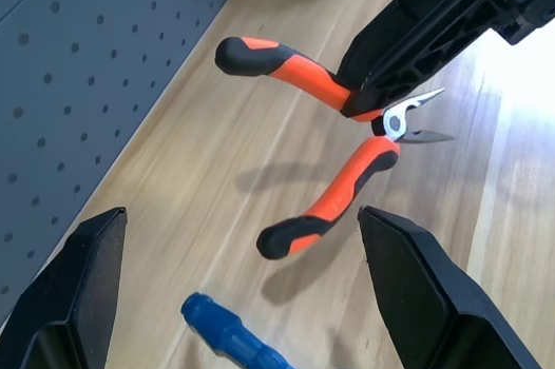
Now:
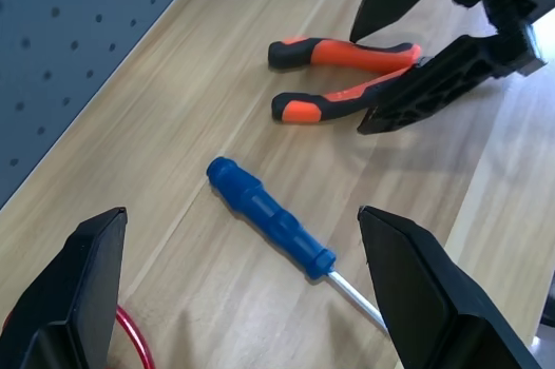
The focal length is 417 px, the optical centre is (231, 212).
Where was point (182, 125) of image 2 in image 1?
[173, 235]
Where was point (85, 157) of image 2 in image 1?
hidden
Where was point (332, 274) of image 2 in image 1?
out of view
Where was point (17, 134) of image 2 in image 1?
[6, 267]
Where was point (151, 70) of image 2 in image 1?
[138, 177]
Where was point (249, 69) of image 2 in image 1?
[235, 171]
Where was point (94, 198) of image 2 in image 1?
hidden
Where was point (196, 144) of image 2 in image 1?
[189, 254]
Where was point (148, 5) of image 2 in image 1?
[131, 115]
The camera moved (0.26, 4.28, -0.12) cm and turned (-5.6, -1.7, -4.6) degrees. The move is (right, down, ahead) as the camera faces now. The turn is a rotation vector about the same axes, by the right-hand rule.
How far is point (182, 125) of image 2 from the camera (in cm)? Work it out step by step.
Match in image 1: (173, 235)
Lens distortion: small
With the camera's turn undone = (173, 235) rotated by (5.6, 1.7, 4.6) degrees = (186, 190)
Disparity in y = 190 - 125 = 65 px
Pixels from centre = 190 - 212 = -22 px
Depth = (focal length * move down - pixels from centre * move ahead) / disparity = (417 * 4.28 - (-22) * (-0.12)) / 65 = (1784.76 - 2.64) / 65 = 1782.12 / 65 = 27.4 cm
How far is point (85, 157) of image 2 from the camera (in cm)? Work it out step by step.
Match in image 1: hidden, so can't triangulate
Estimated depth: about 26.9 cm
